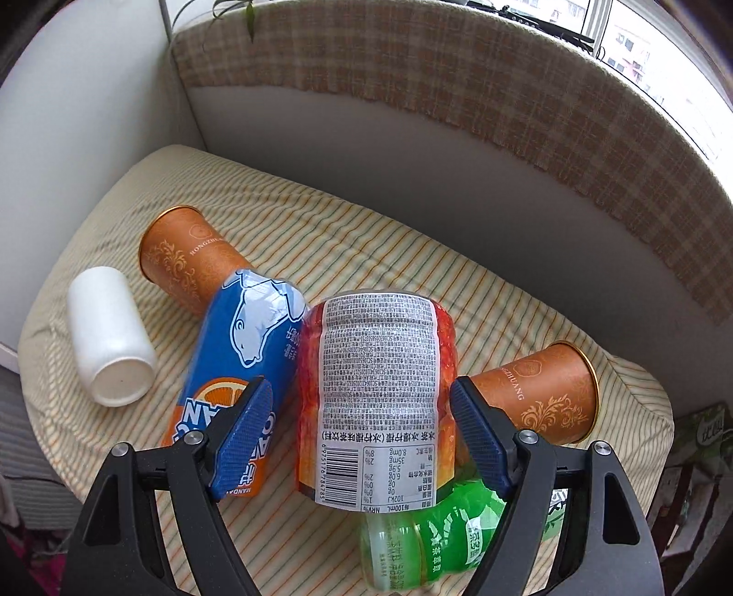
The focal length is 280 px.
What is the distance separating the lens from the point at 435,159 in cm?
26.9

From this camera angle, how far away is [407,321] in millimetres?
118

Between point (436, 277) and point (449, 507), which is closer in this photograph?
point (449, 507)

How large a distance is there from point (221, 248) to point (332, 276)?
0.089 meters

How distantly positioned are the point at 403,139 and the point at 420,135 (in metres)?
0.021

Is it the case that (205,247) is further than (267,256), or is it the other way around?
(267,256)

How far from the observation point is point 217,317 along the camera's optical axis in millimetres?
140

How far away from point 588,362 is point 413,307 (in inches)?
4.32

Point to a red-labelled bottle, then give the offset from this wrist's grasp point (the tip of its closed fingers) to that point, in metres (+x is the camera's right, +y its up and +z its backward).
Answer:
[376,390], offset (0.005, 0.003, 0.022)

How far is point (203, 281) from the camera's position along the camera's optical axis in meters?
0.160

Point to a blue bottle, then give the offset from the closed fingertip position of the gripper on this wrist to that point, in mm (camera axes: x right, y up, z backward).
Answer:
(238,349), offset (-63, 14, -4)

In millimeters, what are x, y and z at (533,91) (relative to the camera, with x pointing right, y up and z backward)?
(146, 181, -152)

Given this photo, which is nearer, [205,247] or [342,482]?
[342,482]

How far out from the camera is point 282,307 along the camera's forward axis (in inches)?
5.86

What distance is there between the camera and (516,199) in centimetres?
25.0

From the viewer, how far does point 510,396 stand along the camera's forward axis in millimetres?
127

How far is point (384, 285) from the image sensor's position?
0.218 meters

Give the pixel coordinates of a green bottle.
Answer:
(426, 546)

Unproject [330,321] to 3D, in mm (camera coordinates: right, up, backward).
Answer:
(-14, -7, -124)

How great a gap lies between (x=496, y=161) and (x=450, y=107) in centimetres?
6.9
